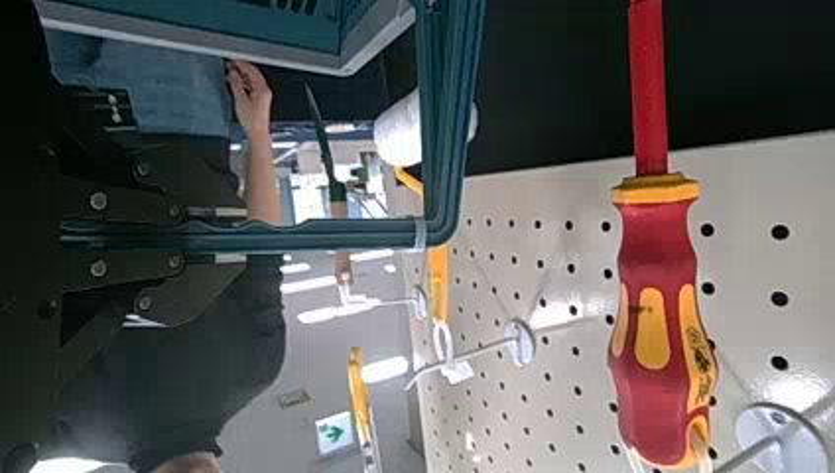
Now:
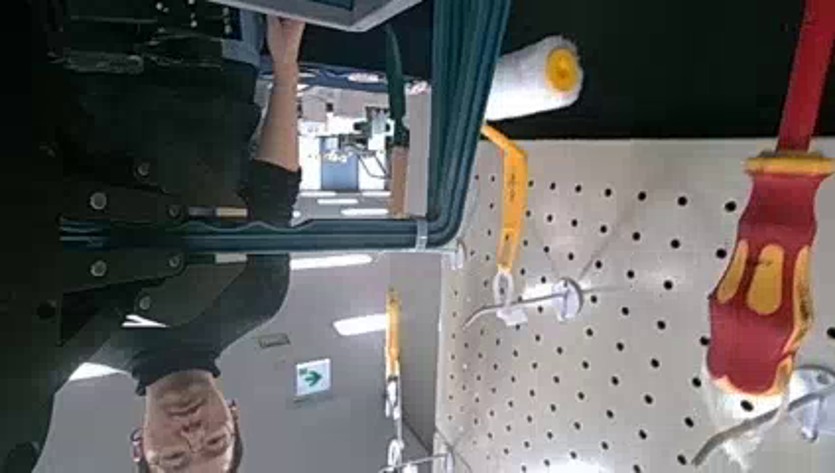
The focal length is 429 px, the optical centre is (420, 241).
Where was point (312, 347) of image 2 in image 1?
[330, 402]
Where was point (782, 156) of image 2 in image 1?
[641, 183]
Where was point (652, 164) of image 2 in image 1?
[572, 190]
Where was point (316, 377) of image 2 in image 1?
[337, 432]
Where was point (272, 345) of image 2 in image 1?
[293, 404]
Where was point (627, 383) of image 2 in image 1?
[591, 432]
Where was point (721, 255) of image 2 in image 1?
hidden
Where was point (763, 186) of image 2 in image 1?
[630, 219]
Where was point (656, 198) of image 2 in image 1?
[582, 225]
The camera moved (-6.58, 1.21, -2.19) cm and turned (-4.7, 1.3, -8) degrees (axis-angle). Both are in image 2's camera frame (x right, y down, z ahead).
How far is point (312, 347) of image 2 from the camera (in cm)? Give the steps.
Same point in image 1: (330, 402)
Lens distortion: small
With the camera's turn undone = (330, 402) rotated by (4.7, -1.3, 8) degrees = (304, 350)
Shift in x = 304 - 312 = -8 px, too small to triangulate
Depth ~ 358.5 cm
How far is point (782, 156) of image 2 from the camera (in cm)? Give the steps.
Same point in image 1: (641, 183)
Lens distortion: small
With the camera's turn undone = (641, 183) rotated by (4.7, -1.3, 8) degrees = (640, 179)
Shift in x = 640 - 782 = -142 px
Pixels from centre = 640 - 420 = 220 px
Depth = (focal length * move right - pixels from centre * move ahead) / shift = (429 * (-6.58) - 220 * (-2.19)) / (-142) = (-2822.82 - (-481.8)) / (-142) = -2341.02 / (-142) = 16.5 cm
